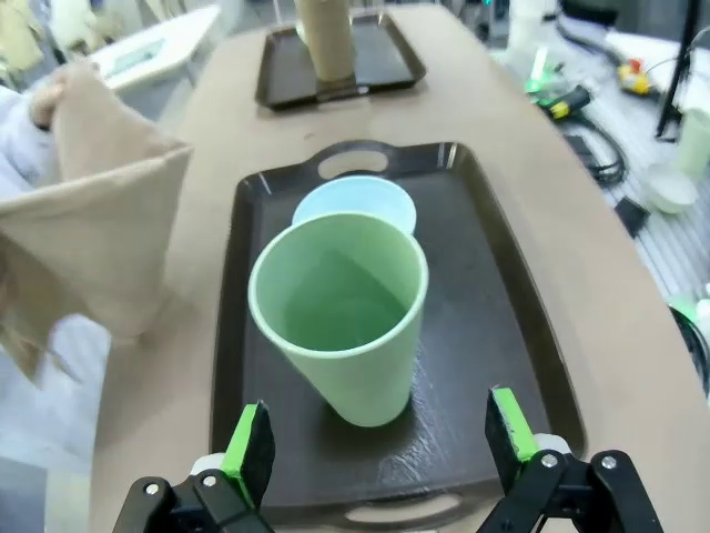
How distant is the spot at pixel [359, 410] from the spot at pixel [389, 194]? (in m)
It comes to 0.209 meters.
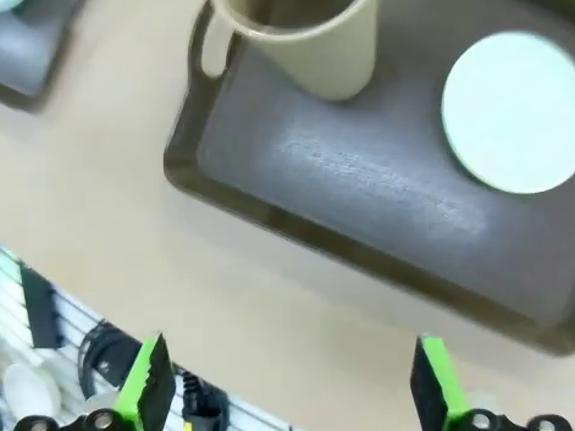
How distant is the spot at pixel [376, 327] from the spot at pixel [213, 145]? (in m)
It comes to 0.210 meters.
